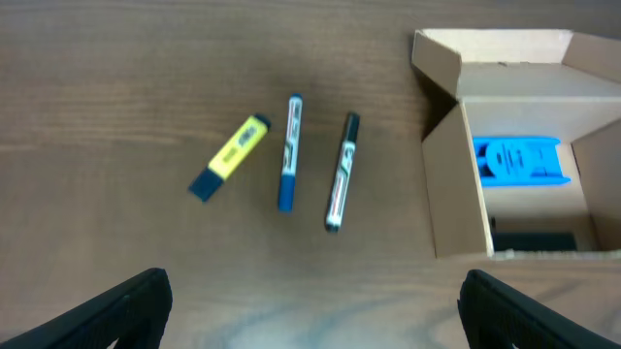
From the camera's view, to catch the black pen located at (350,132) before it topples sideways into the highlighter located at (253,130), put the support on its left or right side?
left

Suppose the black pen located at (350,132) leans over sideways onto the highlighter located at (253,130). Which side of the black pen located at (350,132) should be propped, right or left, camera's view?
left

